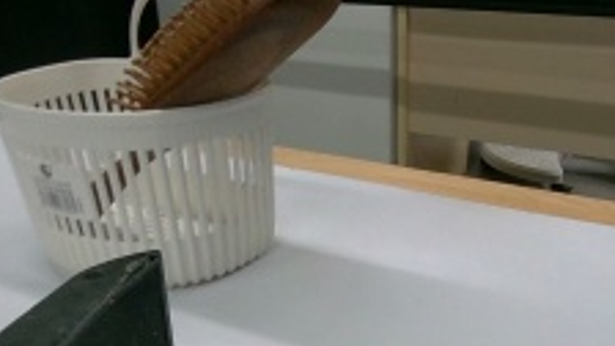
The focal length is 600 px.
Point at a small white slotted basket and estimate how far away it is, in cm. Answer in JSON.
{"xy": [144, 179], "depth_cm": 29.2}
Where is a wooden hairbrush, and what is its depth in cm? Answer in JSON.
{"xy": [256, 12], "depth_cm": 24.8}
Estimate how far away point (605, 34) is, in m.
1.29
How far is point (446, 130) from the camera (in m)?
1.55
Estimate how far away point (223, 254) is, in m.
0.33
